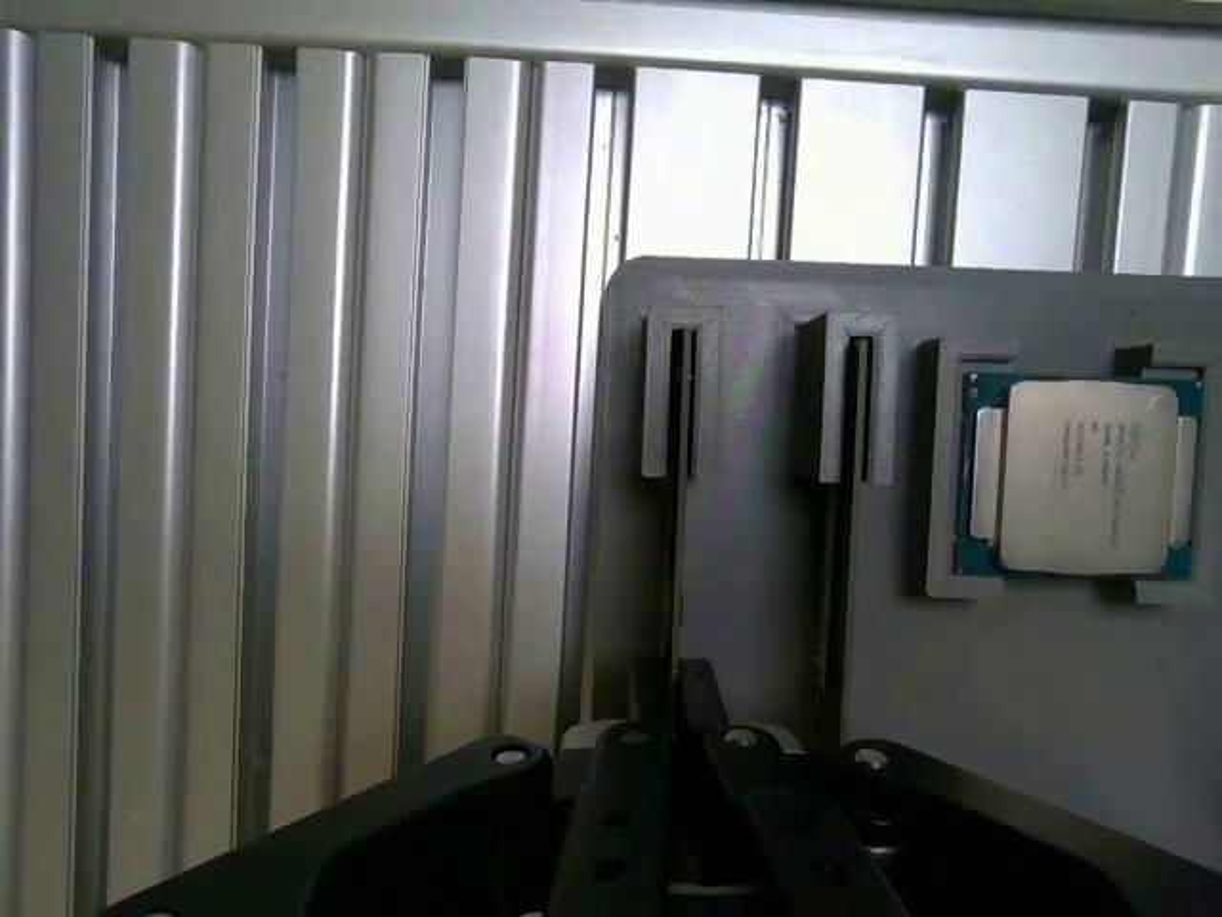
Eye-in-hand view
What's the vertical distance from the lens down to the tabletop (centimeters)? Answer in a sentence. The lens's height over the tabletop is 18 centimeters.
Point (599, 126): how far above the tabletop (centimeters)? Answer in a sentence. Point (599, 126) is 0 centimeters above the tabletop.
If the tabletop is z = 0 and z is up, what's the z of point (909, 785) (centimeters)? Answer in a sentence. Point (909, 785) is 9 centimeters above the tabletop.
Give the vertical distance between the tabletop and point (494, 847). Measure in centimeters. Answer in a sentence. Point (494, 847) is 9 centimeters above the tabletop.
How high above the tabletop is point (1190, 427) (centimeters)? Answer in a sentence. Point (1190, 427) is 2 centimeters above the tabletop.
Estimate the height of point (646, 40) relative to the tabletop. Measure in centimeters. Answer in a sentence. Measured up from the tabletop, point (646, 40) is at 0 centimeters.
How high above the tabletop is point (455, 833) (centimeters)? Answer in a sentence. Measured up from the tabletop, point (455, 833) is at 9 centimeters.
